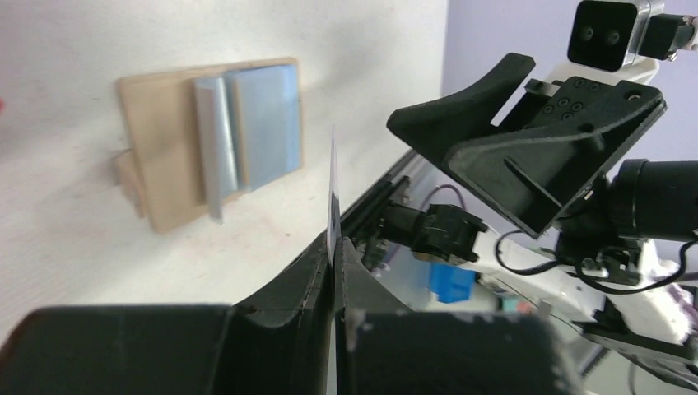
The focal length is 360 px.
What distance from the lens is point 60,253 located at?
0.643ft

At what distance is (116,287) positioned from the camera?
9.06 inches

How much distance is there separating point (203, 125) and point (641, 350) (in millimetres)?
579

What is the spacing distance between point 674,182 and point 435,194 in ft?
1.93

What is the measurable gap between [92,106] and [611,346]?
2.109ft

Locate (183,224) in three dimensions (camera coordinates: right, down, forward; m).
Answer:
(-0.120, 0.016, 0.261)

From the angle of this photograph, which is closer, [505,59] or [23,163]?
[23,163]

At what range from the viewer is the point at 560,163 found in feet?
0.66

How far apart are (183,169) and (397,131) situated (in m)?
0.15

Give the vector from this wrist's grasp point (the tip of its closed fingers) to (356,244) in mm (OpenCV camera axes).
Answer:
(19, 46, 371)

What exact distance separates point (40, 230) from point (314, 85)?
0.810ft

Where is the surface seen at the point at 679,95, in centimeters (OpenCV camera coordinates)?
(50.5, -16.1, 53.5)

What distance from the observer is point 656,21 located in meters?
0.21

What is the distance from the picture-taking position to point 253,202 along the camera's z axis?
322mm

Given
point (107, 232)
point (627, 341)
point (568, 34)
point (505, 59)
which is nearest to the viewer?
point (107, 232)

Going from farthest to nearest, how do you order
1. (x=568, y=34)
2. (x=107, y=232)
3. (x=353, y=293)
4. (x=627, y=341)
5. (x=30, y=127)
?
(x=568, y=34), (x=627, y=341), (x=107, y=232), (x=30, y=127), (x=353, y=293)

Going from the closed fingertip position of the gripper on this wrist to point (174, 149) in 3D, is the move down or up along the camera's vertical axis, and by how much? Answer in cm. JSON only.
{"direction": "up", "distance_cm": 5.2}

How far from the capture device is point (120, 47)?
0.642 ft

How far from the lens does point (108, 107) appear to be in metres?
0.20

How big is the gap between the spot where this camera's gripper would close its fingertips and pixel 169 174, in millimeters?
152

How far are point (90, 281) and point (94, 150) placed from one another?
8.1 cm

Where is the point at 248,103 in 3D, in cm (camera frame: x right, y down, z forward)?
(-7.6, -7.6, 27.5)

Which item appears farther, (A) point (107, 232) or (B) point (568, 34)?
(B) point (568, 34)

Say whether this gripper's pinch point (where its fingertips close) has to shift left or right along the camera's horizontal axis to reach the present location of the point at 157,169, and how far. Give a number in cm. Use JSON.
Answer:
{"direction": "left", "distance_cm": 11.9}

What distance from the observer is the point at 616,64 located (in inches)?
8.80

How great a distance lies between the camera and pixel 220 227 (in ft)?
0.96

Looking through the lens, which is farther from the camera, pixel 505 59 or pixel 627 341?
pixel 627 341
